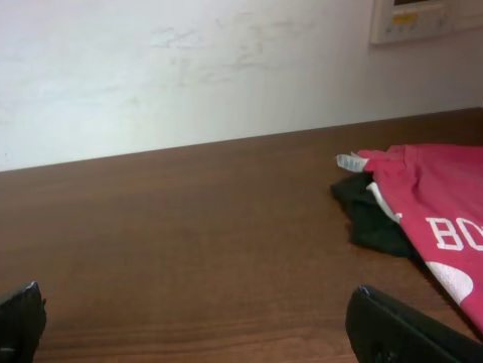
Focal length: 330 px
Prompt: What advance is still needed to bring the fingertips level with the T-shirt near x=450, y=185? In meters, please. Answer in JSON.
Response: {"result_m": 0.269}

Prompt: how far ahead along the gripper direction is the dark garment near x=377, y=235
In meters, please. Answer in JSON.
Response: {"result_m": 0.214}

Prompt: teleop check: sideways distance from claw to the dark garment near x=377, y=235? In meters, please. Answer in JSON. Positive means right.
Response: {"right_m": 0.188}

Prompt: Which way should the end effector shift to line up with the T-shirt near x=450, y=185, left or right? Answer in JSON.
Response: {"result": "right"}

